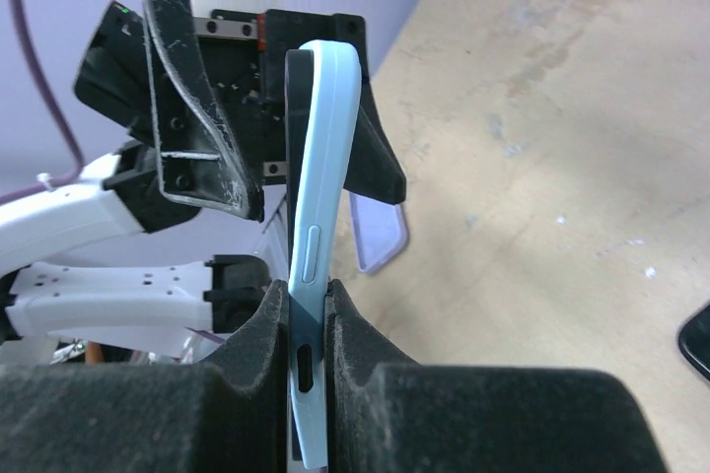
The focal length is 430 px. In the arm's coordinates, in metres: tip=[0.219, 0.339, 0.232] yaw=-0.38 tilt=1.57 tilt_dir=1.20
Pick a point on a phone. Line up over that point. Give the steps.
Phone: pixel (700, 332)
Where the gripper would land: (632, 398)
Error right in the image ≈ 0.048 m
Error up in the image ≈ 0.018 m
Image right, in the arm's axes = (cos(yaw), sin(yaw)) = (cos(-0.38), sin(-0.38)) = (0.929, -0.371)
Image up, in the arm's axes = (-sin(yaw), cos(yaw)) = (0.371, 0.929)
Move = error right × image right + error up × image up = 0.048 × (0.929, -0.371) + 0.018 × (0.371, 0.929) = (0.051, -0.001) m
New position = tip + move = (0.219, 0.339) + (0.051, -0.001) = (0.270, 0.338) m
Length of the move = √(0.051² + (-0.001)²) = 0.051 m
Already lined up (within 0.02 m)? 0.051 ≥ 0.02, so no
